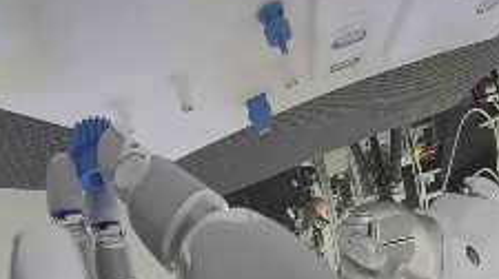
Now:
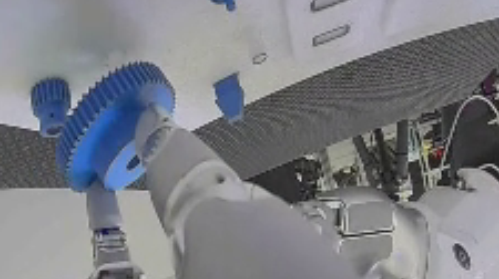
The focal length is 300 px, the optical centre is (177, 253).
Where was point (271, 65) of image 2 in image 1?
[298, 88]
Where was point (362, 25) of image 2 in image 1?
[369, 56]
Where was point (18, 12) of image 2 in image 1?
[120, 39]
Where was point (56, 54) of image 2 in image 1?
[131, 75]
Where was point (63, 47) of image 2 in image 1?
[142, 69]
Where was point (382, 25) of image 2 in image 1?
[385, 55]
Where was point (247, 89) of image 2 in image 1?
[273, 105]
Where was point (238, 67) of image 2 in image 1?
[267, 88]
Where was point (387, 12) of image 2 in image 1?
[390, 46]
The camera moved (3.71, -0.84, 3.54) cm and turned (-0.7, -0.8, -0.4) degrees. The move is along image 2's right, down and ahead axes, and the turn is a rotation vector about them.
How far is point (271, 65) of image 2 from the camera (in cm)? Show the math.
Match in image 1: (298, 88)
Lens distortion: too large to triangulate
Estimated depth ≈ 19.7 cm
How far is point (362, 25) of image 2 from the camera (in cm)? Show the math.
Match in image 1: (369, 56)
Lens distortion: too large to triangulate
Estimated depth ≈ 15.2 cm
